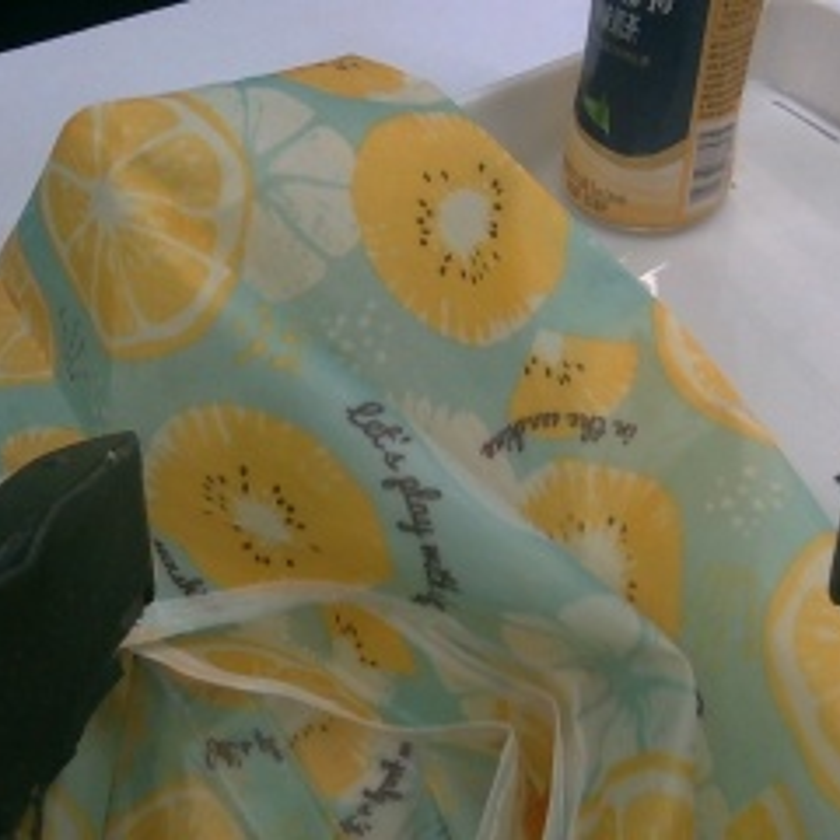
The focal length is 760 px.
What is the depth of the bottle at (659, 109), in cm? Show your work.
Physical size ~ 5.2 cm
Edge pixels: (575, 94), (737, 123)
Size in the image = sqrt((737 - 575)**2 + (123 - 94)**2) = 165 px
Distance from the camera = focal length * physical size / size in the image = 760 * 5.2 / 165 = 24.0 cm
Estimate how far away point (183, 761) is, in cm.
17.2
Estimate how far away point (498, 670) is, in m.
0.134
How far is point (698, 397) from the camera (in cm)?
14.1
